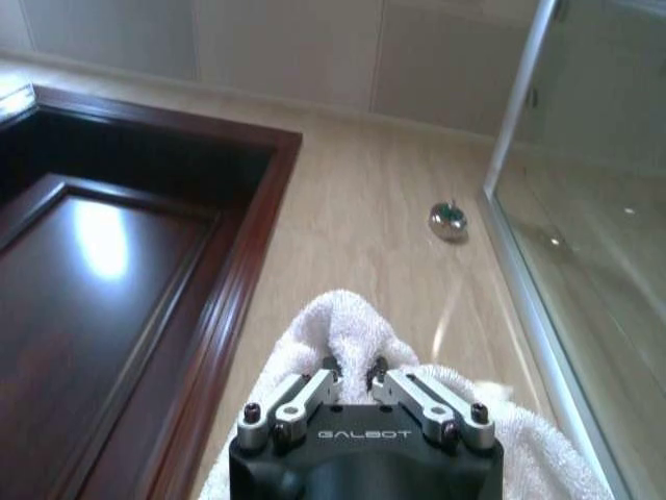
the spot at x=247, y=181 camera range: 39.8 inches.
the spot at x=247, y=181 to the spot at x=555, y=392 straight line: 33.2 inches.
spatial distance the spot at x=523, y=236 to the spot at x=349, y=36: 28.5 inches.
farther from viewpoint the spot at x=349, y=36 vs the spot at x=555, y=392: The spot at x=349, y=36.
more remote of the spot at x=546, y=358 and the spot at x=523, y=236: The spot at x=523, y=236.
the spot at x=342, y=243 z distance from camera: 29.5 inches.
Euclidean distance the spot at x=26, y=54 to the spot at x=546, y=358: 69.3 inches.
